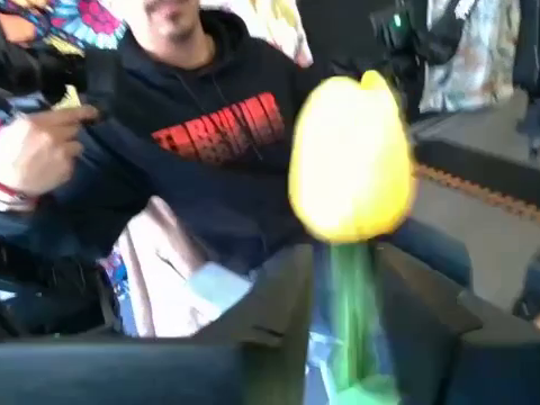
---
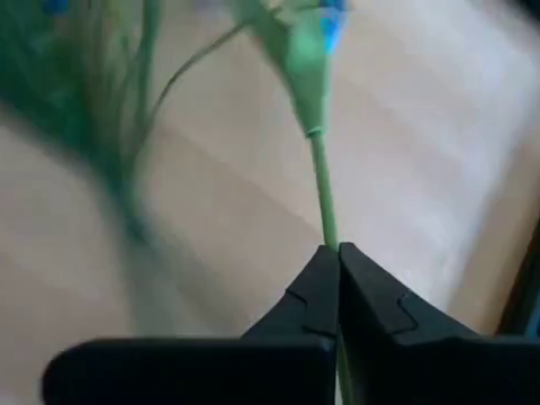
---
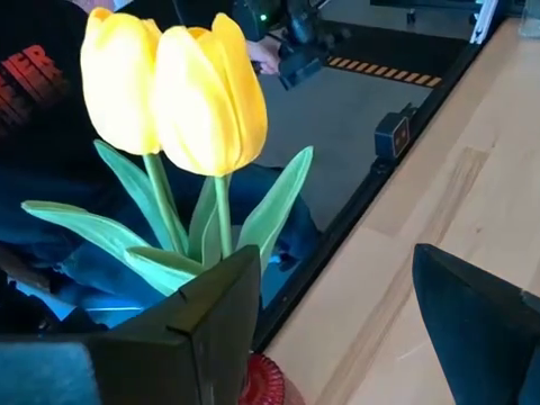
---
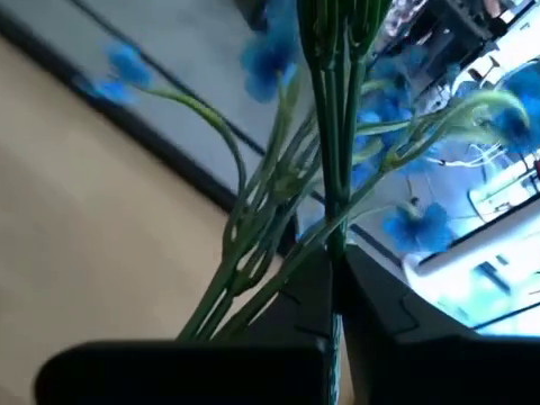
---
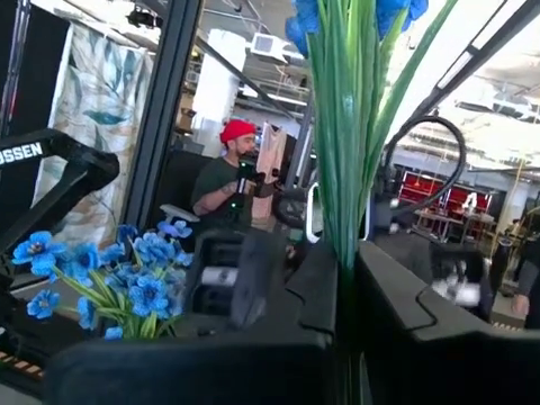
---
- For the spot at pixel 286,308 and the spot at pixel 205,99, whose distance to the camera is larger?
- The spot at pixel 205,99 lies farther out.
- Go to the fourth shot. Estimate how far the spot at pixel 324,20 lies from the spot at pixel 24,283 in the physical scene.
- I get 31cm.
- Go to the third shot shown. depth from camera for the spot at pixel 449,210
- Somewhere near 42cm.
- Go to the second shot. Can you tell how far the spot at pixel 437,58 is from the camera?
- About 24cm from the camera.
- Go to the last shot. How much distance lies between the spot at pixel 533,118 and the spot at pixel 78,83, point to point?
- Around 497cm, point to point.
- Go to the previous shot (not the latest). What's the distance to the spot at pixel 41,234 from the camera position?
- The camera is 32cm from the spot at pixel 41,234.
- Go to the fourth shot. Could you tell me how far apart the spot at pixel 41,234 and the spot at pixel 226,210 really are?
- I'd say 18cm.
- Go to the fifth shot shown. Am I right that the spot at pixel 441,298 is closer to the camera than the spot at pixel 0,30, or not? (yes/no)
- yes
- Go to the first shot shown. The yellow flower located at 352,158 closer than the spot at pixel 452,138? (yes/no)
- yes
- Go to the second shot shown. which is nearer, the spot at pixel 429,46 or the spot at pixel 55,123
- Looks like the spot at pixel 55,123.
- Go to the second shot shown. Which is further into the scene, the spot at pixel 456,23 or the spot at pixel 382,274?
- I think the spot at pixel 456,23.
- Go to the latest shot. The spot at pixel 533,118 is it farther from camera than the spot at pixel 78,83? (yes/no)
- yes
